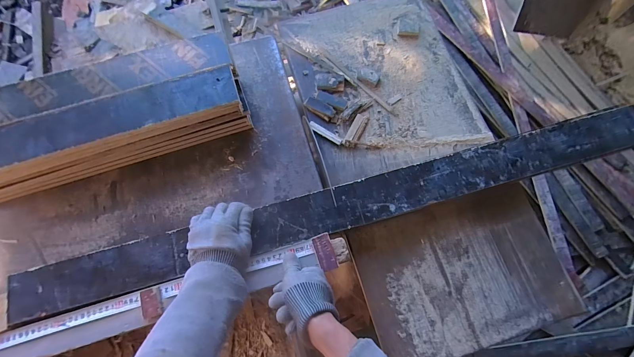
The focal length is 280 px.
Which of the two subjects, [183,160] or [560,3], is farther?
[560,3]

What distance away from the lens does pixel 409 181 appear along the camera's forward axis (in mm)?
526

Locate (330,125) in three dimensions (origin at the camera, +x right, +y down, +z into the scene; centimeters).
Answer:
(3.0, -11.8, 61.8)

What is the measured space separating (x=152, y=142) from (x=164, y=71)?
5.49 inches

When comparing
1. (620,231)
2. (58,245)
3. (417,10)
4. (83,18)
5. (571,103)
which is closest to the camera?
(58,245)

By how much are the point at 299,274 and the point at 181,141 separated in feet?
1.227

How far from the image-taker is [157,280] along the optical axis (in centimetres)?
47.0

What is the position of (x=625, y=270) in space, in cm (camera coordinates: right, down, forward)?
(135.4, 40.2, 120.8)

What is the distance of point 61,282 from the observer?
0.468 meters

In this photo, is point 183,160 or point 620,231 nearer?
point 183,160

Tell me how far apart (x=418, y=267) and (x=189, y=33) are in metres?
0.833

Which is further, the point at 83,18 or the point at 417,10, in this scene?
the point at 83,18

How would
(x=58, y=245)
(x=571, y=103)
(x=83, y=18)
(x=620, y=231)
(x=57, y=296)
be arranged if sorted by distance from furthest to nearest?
(x=83, y=18), (x=571, y=103), (x=620, y=231), (x=58, y=245), (x=57, y=296)

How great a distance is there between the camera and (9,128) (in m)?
0.489

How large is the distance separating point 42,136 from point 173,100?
0.230 metres

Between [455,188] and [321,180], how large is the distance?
0.261 meters

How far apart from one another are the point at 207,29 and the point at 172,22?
0.102 metres

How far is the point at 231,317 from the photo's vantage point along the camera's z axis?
0.396 meters

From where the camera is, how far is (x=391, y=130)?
615 millimetres

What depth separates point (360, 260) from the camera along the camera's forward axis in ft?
1.781

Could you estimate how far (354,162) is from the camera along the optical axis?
59.5 cm

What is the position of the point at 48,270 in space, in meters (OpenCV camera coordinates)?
(-0.461, 0.157, 0.473)

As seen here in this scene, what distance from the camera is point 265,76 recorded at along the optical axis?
0.645 m
